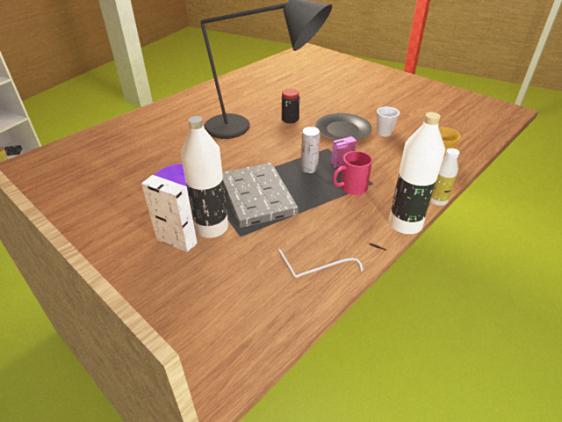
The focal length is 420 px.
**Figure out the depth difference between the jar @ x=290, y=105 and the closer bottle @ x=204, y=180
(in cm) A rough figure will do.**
~52 cm

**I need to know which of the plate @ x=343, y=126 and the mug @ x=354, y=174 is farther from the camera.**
the plate

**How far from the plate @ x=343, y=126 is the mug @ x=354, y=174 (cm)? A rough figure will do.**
~40 cm

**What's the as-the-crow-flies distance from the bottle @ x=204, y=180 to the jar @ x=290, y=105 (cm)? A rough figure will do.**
~63 cm

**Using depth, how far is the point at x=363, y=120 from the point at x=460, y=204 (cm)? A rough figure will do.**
~127 cm

